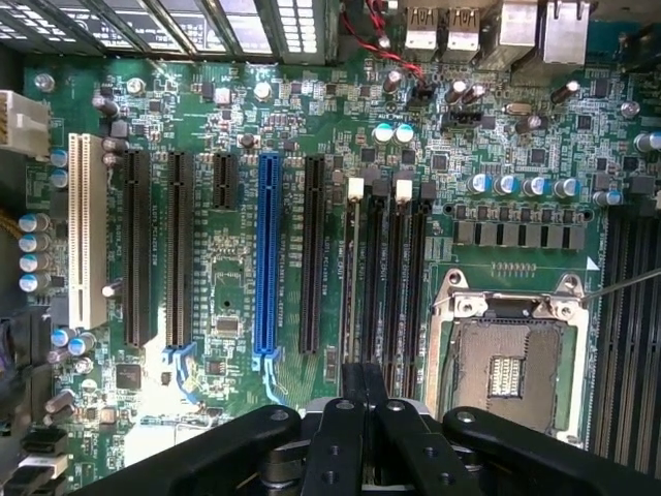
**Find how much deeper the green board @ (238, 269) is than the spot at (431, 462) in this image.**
4.4 inches

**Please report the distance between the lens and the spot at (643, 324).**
7.6 inches

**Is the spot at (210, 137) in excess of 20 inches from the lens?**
no

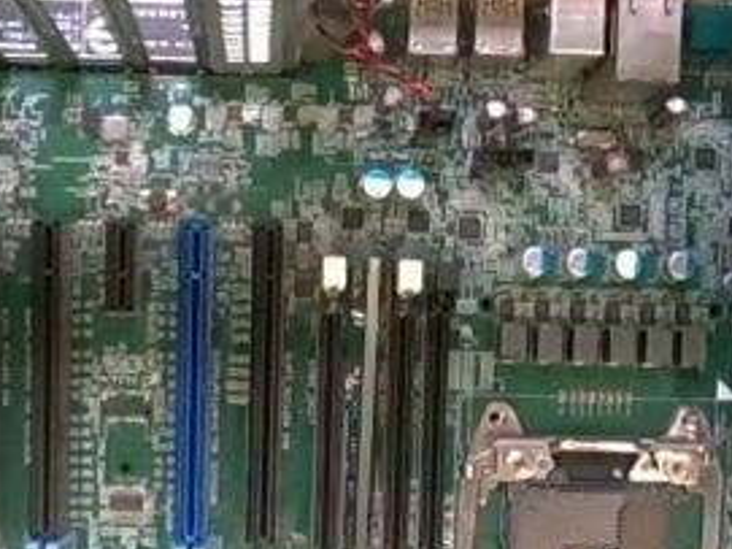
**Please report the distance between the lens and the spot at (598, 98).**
12.3 inches

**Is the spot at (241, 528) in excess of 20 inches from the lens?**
no

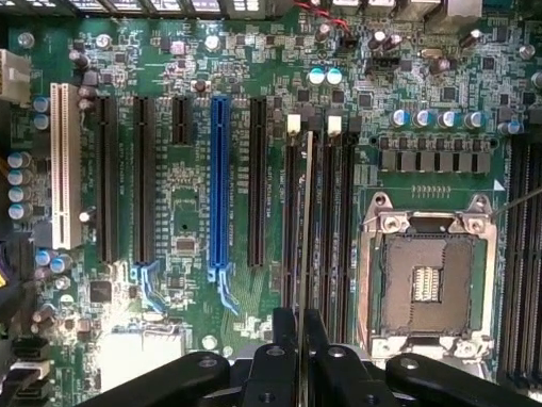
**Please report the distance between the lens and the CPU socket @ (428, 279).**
9.3 inches

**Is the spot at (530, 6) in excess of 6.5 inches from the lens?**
yes

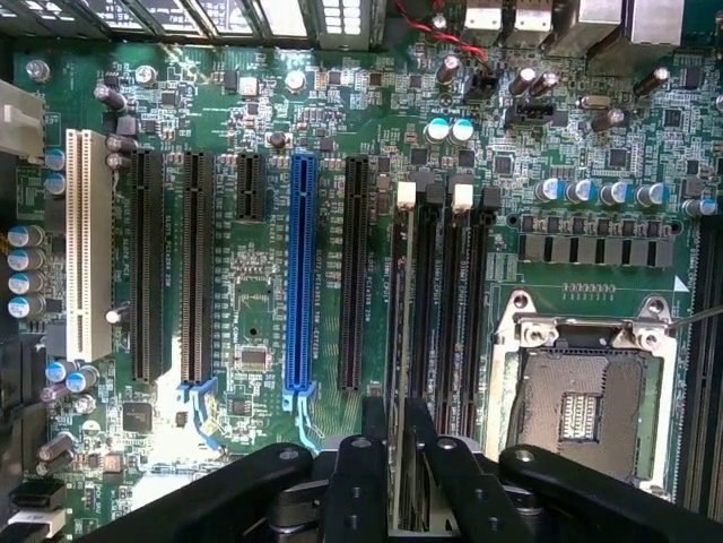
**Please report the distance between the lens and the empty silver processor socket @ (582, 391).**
7.1 inches

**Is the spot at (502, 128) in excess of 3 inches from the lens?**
yes

